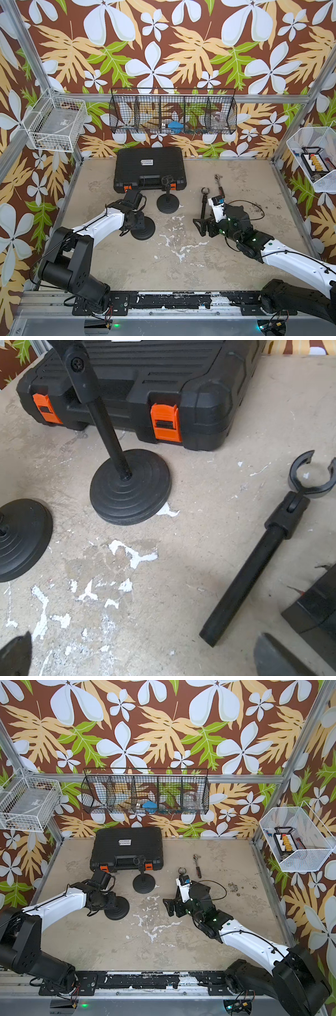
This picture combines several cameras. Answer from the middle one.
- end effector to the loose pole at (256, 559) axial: 106 mm
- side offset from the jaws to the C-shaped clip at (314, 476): right by 195 mm
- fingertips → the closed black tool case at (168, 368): 309 mm
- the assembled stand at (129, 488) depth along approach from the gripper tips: 208 mm
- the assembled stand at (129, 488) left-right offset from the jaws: left by 15 mm
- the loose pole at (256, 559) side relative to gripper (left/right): right
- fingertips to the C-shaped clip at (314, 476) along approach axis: 189 mm
